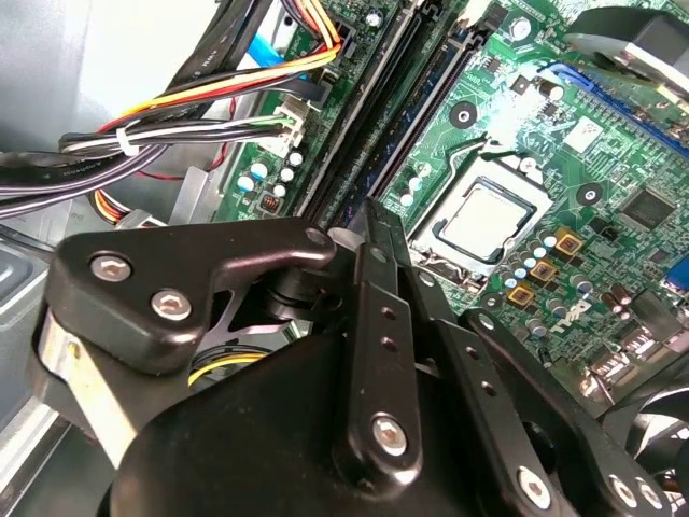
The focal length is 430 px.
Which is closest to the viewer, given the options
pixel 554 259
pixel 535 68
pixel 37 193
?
pixel 37 193

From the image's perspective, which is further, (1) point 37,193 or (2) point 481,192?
(2) point 481,192

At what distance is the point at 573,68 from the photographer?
162 mm

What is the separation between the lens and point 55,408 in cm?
8.2

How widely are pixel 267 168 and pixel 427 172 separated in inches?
2.97

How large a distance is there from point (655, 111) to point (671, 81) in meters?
0.033

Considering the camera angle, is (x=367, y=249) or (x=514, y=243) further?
(x=514, y=243)

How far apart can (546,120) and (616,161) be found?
4.0cm

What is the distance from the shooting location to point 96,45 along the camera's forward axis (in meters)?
0.198

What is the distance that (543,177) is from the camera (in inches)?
7.91

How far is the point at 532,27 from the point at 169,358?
17.9 centimetres

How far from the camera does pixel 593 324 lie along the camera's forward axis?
0.245m

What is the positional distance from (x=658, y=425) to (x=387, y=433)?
0.633ft

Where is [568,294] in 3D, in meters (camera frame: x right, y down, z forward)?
(0.125, 0.022, 0.235)

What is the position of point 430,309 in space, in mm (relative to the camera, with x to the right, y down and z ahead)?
(23, 15, 114)

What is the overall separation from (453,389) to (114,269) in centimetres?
6.8

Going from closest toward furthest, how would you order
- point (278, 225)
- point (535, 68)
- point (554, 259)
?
point (278, 225), point (535, 68), point (554, 259)

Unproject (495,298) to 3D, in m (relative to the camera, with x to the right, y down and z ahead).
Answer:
(0.085, 0.025, 0.238)

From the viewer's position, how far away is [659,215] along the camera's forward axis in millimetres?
207

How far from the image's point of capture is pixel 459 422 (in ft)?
0.262

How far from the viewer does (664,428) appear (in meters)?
0.189

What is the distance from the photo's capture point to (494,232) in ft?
0.692

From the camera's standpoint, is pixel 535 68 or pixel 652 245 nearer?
pixel 535 68
